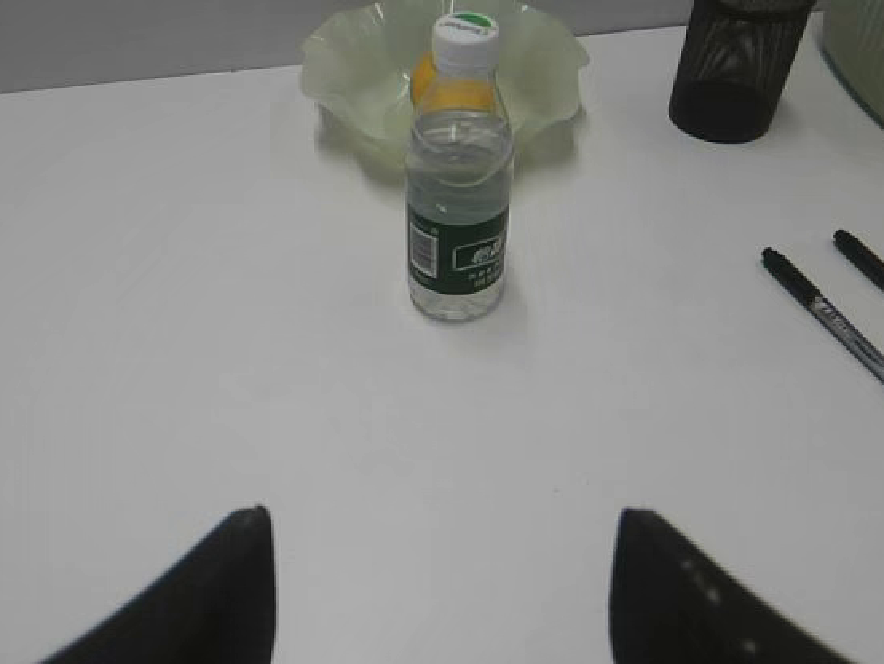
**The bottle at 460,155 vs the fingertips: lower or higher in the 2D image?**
higher

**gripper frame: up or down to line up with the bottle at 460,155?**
up

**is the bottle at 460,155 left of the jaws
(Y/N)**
N

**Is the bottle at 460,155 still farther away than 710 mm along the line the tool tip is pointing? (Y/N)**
N

